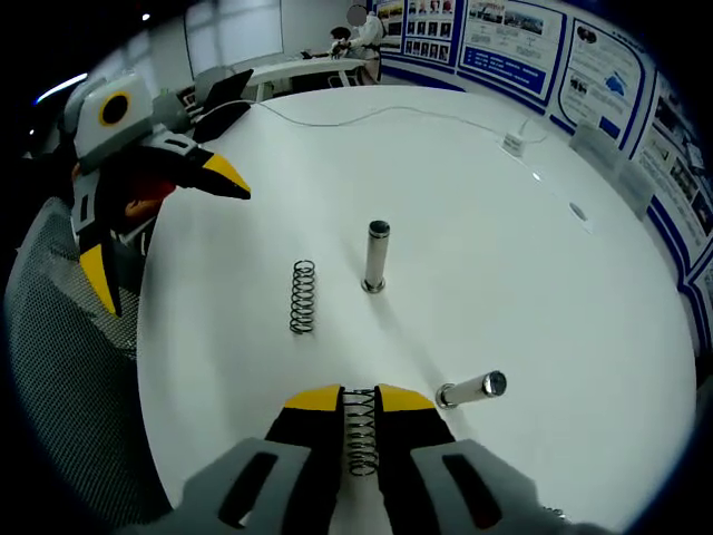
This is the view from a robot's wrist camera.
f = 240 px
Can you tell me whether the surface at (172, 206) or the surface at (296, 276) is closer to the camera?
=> the surface at (296, 276)
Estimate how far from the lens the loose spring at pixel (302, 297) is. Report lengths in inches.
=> about 6.3 inches
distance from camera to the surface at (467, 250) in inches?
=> about 7.5 inches
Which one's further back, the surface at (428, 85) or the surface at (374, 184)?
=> the surface at (428, 85)
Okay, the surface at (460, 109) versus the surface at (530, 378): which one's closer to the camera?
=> the surface at (530, 378)
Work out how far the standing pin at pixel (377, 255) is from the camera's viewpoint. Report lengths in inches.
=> about 5.2 inches
